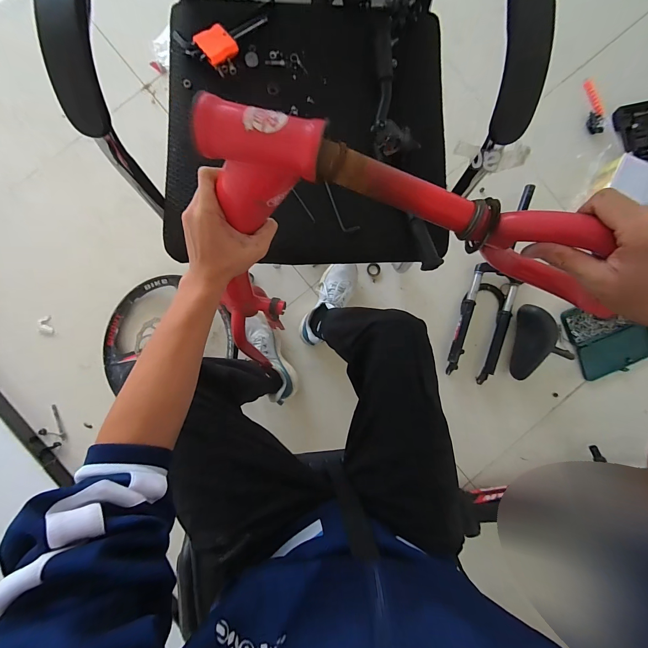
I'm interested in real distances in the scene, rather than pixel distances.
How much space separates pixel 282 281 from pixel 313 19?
1.994ft

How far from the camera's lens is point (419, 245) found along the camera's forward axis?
49.2cm

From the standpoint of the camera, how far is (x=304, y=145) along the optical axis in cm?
24.1

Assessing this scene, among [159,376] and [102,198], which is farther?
[102,198]

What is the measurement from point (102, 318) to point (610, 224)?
1163mm

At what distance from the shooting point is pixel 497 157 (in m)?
0.406

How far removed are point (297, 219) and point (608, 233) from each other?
1.278 feet

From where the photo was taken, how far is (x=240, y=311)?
0.558 metres

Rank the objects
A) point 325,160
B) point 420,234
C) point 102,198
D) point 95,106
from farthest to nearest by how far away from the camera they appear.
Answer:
point 102,198 > point 420,234 > point 95,106 > point 325,160

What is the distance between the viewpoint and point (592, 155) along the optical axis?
994 millimetres

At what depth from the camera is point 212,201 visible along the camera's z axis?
0.321 metres

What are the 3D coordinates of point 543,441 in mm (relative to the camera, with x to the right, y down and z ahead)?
(709, 378, 999)

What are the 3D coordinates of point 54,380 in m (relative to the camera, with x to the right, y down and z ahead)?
(-0.824, 0.173, 0.947)

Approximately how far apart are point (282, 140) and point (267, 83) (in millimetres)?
380

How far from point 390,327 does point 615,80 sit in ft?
4.090

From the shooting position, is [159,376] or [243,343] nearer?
[159,376]

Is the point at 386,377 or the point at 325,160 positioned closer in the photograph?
the point at 325,160

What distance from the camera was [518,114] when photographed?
371 mm

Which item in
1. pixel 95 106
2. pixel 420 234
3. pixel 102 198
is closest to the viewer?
pixel 95 106

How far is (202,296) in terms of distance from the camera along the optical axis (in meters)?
0.348

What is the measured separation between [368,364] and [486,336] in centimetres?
65.4

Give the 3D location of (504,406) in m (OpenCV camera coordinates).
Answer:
(0.571, 0.261, 0.980)

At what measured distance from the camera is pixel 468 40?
2.725 feet
